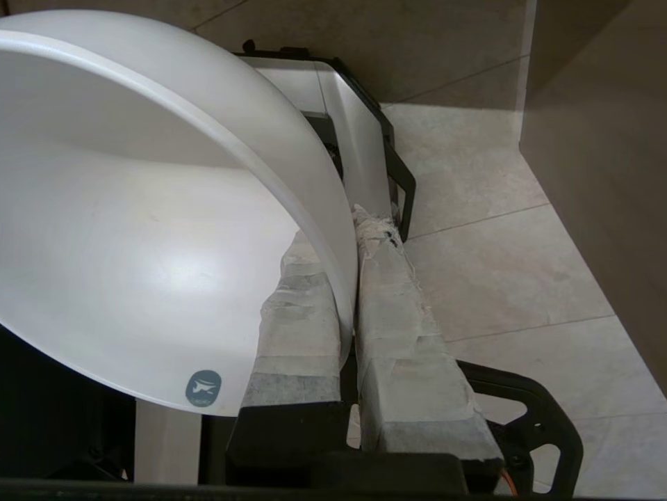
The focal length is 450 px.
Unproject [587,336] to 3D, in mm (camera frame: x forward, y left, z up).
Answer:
(1196, -658, -223)

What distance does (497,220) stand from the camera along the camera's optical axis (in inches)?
43.68

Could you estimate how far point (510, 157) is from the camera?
3.413ft

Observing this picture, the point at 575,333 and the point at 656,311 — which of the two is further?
the point at 575,333

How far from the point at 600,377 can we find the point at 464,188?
2.160 feet

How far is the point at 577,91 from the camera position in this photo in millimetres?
603

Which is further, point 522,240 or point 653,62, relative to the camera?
point 522,240

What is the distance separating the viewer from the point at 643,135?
1.320 ft

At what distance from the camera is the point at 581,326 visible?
1188mm

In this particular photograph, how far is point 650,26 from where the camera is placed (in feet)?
1.307

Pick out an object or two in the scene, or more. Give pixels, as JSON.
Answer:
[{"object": "dish", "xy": [89, 208]}]

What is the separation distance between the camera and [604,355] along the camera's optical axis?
1213 millimetres

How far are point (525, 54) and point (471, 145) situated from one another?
0.208 m

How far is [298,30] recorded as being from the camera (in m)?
1.021

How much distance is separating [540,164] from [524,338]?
2.025 feet

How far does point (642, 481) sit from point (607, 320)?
0.607m

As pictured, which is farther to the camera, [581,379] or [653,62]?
[581,379]

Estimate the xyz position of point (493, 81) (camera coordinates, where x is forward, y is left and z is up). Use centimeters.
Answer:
(98.3, -34.3, 36.4)
